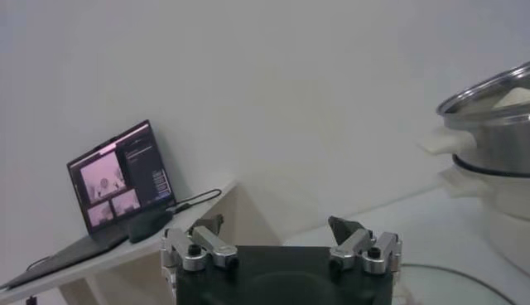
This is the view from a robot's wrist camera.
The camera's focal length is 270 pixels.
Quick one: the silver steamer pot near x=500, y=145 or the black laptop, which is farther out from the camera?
The black laptop.
